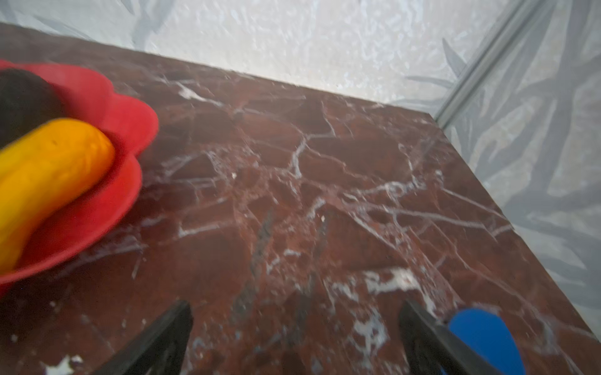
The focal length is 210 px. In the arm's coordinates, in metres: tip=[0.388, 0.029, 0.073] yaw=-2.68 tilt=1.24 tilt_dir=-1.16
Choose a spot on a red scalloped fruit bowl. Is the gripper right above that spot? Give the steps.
Red scalloped fruit bowl: at (117, 113)
Spot straight below the gripper: (273, 341)
Gap right in the image ≈ -0.157 m
Gap up in the image ≈ 0.152 m
Image right, in the arm's axes = (cos(yaw), sin(yaw)) = (cos(-2.68), sin(-2.68)) = (-0.895, -0.445)
Image up, in the arm's axes = (-sin(yaw), cos(yaw)) = (0.445, -0.895)
Move = gap right × image right + gap up × image up = -0.157 × (-0.895, -0.445) + 0.152 × (0.445, -0.895) = (0.208, -0.066) m
Goal = tip + move = (0.388, 0.029) + (0.208, -0.066) = (0.596, -0.037) m
Distance to move = √(0.208² + (-0.066)²) = 0.218 m
Lined up (within 0.02 m)? 0.218 ≥ 0.02, so no
